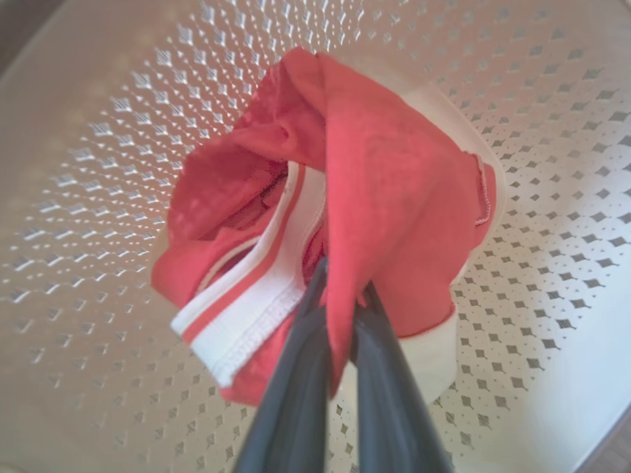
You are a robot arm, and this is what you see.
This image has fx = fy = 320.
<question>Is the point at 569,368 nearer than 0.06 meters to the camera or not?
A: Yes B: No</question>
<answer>B</answer>
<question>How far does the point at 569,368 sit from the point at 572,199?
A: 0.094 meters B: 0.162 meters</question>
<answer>A</answer>
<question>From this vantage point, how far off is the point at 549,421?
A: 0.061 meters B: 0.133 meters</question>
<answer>B</answer>
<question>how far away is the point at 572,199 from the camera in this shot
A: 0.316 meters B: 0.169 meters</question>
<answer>B</answer>
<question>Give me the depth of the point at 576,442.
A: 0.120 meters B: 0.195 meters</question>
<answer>A</answer>
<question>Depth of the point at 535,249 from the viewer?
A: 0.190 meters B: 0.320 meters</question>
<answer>A</answer>
